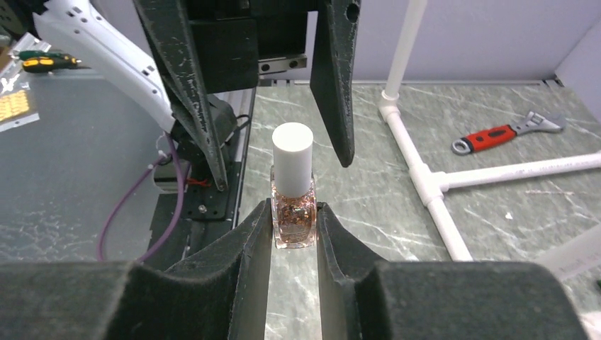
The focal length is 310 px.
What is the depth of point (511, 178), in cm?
51.3
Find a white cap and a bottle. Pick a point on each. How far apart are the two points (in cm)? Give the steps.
White cap: pixel (293, 134), depth ~ 11.7 cm
Bottle: pixel (293, 182), depth ~ 12.4 cm
Difference in the image plane ~ 1.9 cm
Depth difference = 12.4 - 11.7 = 0.7 cm
Straight-line distance = sqrt(difference in the image plane**2 + depth difference**2) = sqrt(1.9**2 + 0.7**2) = 2.0 cm
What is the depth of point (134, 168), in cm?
53.6
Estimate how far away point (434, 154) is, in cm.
56.5
